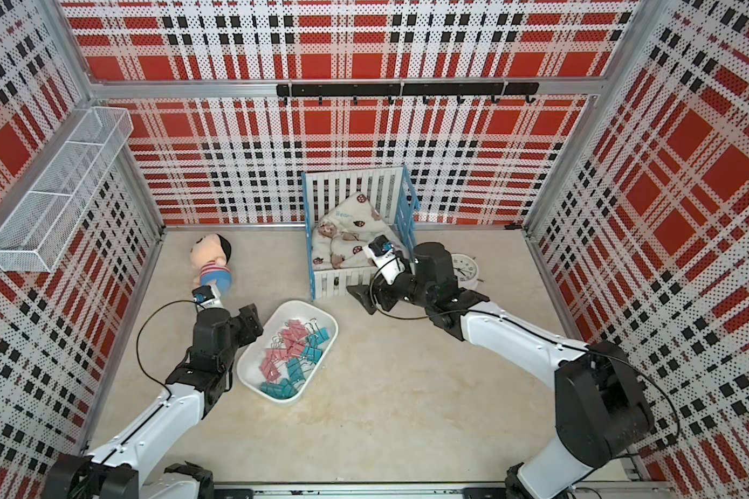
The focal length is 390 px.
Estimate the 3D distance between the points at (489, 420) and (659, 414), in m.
0.328
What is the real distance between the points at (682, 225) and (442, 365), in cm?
54.3
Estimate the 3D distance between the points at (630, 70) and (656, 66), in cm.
7.0
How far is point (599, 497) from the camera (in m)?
0.658
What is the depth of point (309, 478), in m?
0.792
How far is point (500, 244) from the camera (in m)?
1.211
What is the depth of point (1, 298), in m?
0.684
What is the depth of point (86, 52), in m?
0.862
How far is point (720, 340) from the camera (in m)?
0.677
